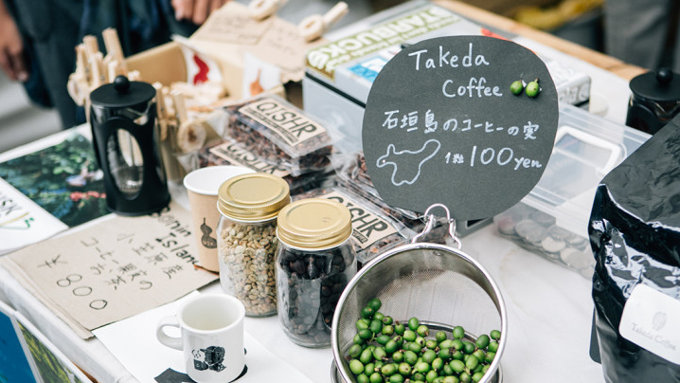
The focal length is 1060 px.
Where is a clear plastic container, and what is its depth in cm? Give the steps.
Location: (568, 190)
Edge pixels: (538, 252), (604, 119)
Size in pixels = √((604 - 538)² + (252 - 119)²) = 148 px
True size ≈ 15.9 cm
Depth = focal length × true size / size in pixels = 1060 × 15.9 / 148 = 113.9 cm
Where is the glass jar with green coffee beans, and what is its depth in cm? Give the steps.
Location: (251, 240)
Edge pixels: (249, 314), (251, 173)
Size in pixels = √((251 - 249)² + (314 - 173)²) = 141 px
True size ≈ 13.6 cm
Depth = focal length × true size / size in pixels = 1060 × 13.6 / 141 = 102.2 cm
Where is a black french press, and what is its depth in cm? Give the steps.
Location: (129, 147)
Edge pixels: (116, 76), (140, 214)
Size in pixels = √((140 - 116)² + (214 - 76)²) = 140 px
True size ≈ 15.7 cm
Depth = focal length × true size / size in pixels = 1060 × 15.7 / 140 = 118.9 cm
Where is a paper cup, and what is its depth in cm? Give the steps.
Location: (207, 208)
Edge pixels: (203, 266), (212, 166)
Size in pixels = √((212 - 203)² + (266 - 166)²) = 100 px
True size ≈ 10.5 cm
Depth = focal length × true size / size in pixels = 1060 × 10.5 / 100 = 111.3 cm
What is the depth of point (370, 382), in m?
0.968
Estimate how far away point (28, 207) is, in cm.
123.6
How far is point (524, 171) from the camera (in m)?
1.033
